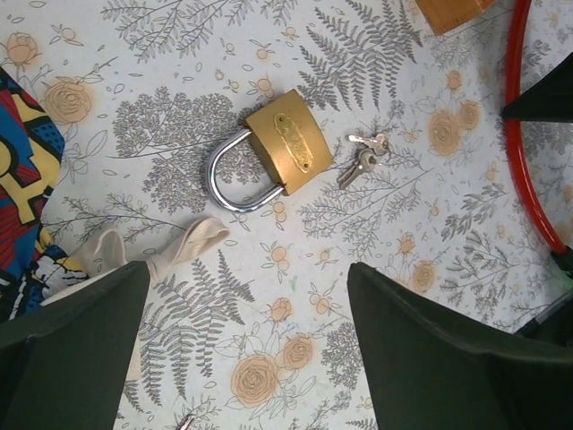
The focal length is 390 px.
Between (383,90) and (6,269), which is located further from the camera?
(383,90)

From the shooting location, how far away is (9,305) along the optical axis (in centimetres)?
19.1

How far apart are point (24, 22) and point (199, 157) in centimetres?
13.5

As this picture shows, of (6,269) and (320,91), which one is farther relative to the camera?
(320,91)

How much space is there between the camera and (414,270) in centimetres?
37.2

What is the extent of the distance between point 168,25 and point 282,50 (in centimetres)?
9.0

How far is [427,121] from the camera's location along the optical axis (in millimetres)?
381

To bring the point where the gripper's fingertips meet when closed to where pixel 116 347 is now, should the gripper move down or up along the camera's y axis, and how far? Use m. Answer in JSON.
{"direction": "down", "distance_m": 0.020}

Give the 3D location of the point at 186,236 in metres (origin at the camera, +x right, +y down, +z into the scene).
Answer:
(-0.069, 0.015, 0.260)

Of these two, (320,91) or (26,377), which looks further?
(320,91)

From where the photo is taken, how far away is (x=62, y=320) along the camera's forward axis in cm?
8.3

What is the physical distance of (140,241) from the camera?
10.05 inches

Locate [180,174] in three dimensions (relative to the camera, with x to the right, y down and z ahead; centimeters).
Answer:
(-7.6, -2.9, 26.9)

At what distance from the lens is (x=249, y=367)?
29.3cm

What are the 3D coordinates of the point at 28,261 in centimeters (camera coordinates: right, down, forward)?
(-14.2, 2.5, 19.8)

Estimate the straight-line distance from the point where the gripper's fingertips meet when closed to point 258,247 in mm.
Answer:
149

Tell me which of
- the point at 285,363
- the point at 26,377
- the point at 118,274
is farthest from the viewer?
the point at 285,363

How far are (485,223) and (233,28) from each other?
1.044 ft

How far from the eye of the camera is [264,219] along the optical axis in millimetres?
300

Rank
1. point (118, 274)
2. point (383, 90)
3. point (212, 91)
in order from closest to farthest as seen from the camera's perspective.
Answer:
1. point (118, 274)
2. point (212, 91)
3. point (383, 90)

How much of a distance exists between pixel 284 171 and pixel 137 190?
10.7 cm

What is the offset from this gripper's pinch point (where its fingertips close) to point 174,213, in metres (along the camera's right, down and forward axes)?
(-0.065, -0.021, 0.118)

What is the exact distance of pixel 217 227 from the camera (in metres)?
0.265

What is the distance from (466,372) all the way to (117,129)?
0.245 m

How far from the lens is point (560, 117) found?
15.00 inches

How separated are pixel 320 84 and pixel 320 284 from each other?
0.166 meters

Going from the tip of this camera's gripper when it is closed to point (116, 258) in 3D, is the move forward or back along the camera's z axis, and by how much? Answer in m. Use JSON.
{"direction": "forward", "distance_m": 0.090}
